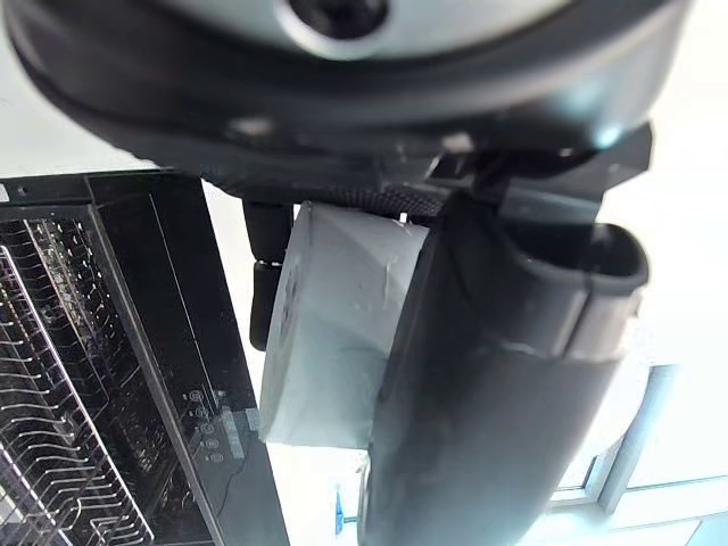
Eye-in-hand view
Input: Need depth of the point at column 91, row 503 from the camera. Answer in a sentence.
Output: The range from the camera to the point at column 91, row 503 is 49.3 cm.
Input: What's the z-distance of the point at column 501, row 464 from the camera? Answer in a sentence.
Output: By my estimate, the point at column 501, row 464 is 6.2 cm from the camera.
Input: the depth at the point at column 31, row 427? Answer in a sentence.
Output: Along the camera's viewing axis, the point at column 31, row 427 is 43.6 cm out.
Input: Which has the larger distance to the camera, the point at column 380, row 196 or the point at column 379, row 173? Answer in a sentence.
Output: Of the point at column 380, row 196 and the point at column 379, row 173, the camera is farther from the point at column 380, row 196.
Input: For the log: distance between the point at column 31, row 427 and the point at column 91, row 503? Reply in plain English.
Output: Straight-line distance, the point at column 31, row 427 to the point at column 91, row 503: 14.7 cm.
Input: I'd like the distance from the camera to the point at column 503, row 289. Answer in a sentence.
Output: The point at column 503, row 289 appears at a camera distance of 5.0 cm.
